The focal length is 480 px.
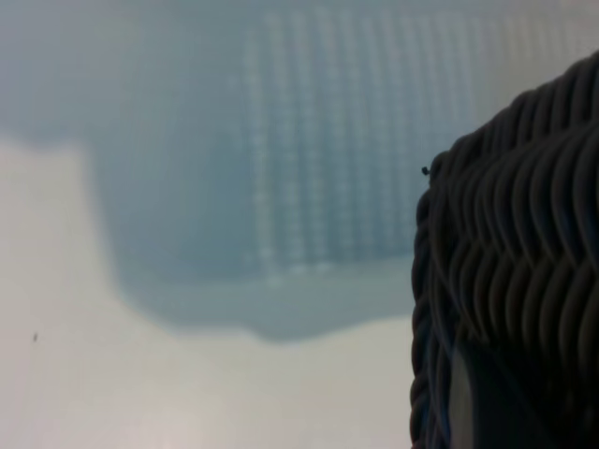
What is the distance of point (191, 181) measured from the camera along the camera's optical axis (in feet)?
0.671

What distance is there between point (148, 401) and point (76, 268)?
63 mm

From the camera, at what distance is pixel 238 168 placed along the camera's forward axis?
210 mm

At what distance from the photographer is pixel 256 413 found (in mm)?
214

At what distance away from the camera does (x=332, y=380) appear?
0.221 meters

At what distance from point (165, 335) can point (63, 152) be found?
8.4cm

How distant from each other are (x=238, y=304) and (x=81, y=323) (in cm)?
6.2

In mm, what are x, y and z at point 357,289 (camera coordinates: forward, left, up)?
(221, -24, -35)

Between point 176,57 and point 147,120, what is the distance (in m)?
0.029

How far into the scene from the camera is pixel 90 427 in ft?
0.653

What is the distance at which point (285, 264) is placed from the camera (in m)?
0.213

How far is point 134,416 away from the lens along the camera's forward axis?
203 millimetres

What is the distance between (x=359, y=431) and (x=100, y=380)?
0.117 meters

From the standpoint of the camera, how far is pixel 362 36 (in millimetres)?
213

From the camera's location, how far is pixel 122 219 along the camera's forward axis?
19.7 centimetres

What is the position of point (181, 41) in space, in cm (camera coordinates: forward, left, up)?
(20.4, 5.2, 7.2)

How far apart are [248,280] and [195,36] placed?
0.106 metres

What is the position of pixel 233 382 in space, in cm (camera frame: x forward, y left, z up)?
(21.1, 3.1, -7.4)
